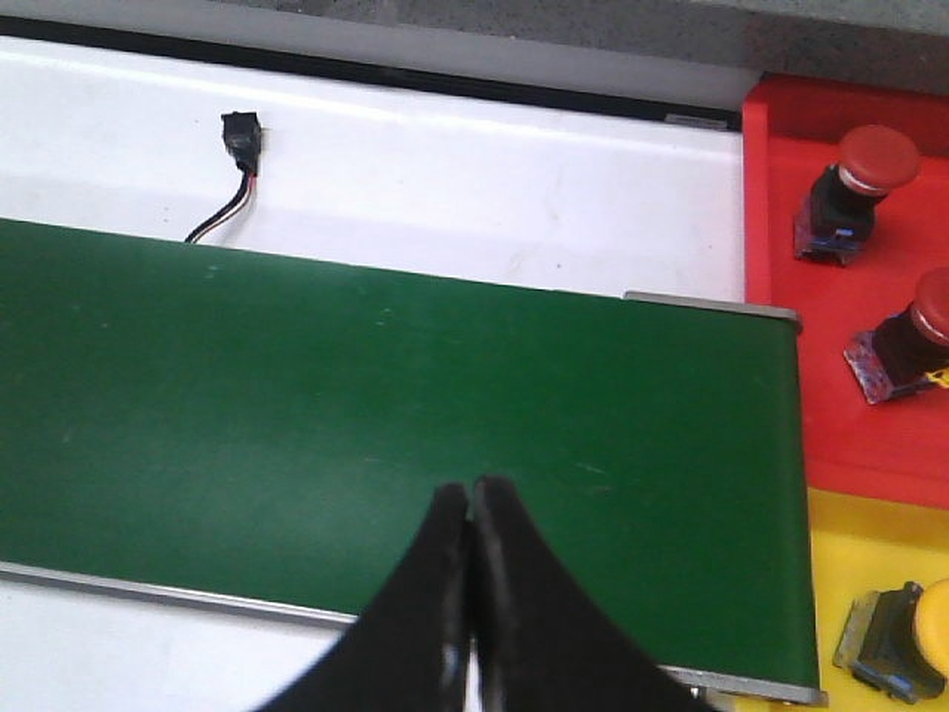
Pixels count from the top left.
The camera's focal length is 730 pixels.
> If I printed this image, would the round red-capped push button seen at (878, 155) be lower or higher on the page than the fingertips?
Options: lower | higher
higher
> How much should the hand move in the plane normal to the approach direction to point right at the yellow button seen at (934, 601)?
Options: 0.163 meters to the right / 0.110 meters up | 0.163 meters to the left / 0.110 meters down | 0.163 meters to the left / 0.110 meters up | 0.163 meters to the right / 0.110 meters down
0.163 meters to the right / 0.110 meters down
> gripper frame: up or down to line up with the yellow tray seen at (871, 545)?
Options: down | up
down
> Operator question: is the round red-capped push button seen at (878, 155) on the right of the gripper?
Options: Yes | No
Yes
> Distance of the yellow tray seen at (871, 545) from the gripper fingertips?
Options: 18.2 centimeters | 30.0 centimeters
30.0 centimeters
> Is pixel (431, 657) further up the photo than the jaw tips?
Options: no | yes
no
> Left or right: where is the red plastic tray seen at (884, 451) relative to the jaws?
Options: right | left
right
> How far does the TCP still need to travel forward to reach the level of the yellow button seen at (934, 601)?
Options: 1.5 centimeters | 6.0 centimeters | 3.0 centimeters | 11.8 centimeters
11.8 centimeters
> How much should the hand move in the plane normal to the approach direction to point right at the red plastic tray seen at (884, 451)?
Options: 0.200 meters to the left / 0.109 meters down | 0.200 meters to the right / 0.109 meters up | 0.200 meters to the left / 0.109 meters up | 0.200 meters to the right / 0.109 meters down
0.200 meters to the right / 0.109 meters down
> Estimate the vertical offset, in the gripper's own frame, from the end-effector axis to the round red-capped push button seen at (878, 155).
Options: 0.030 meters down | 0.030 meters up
0.030 meters up
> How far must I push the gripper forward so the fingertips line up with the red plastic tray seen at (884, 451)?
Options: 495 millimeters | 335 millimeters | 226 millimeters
226 millimeters
